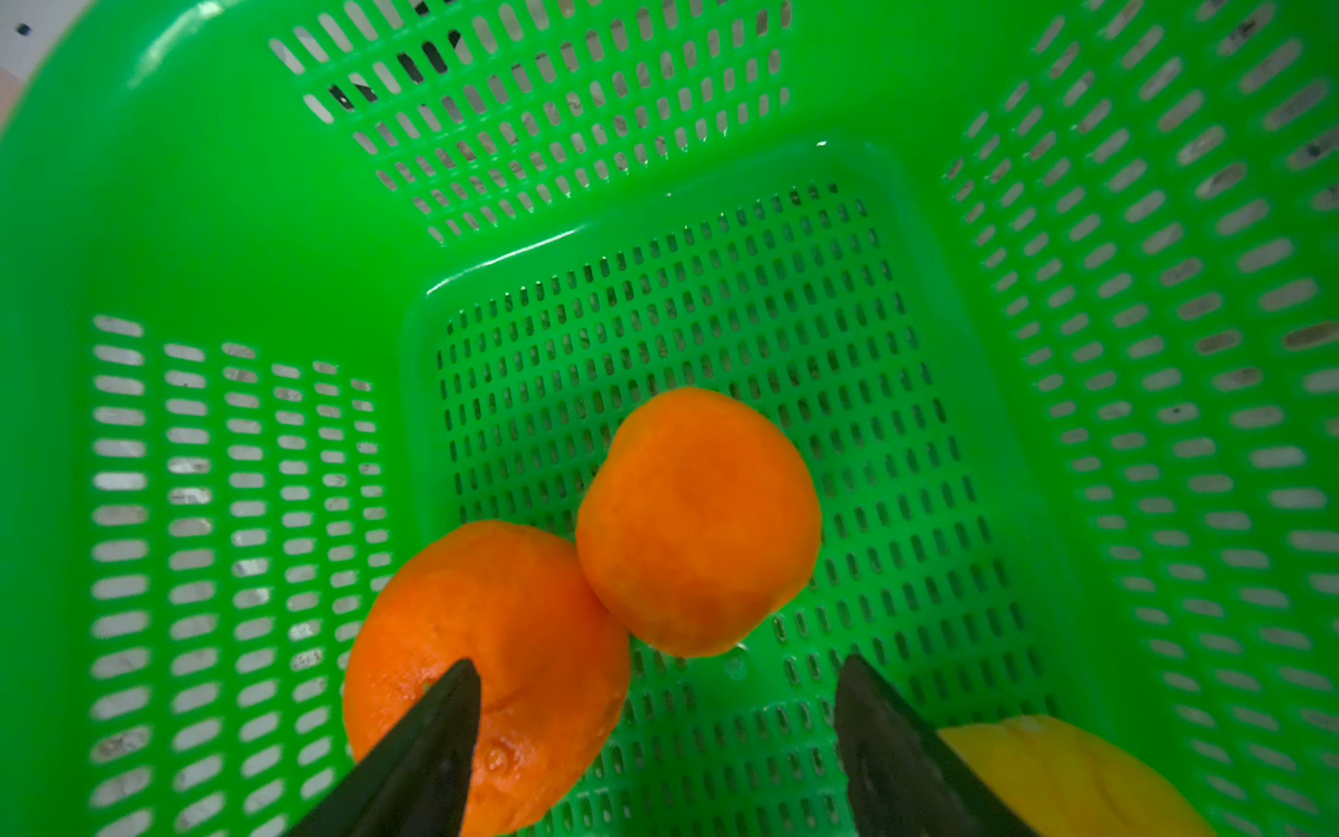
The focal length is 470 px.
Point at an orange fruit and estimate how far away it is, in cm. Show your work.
Location: (490, 600)
Opposite edges: (382, 592), (599, 749)
Span in the image = sqrt((599 - 382)^2 + (749 - 592)^2) = 268 px
Physical span: about 6.4 cm
Distance = focal length * physical span / span in the image = 470 * 6.4 / 268 = 11.2 cm
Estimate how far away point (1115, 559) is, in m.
0.121
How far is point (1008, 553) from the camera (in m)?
0.137
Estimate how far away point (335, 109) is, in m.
0.127
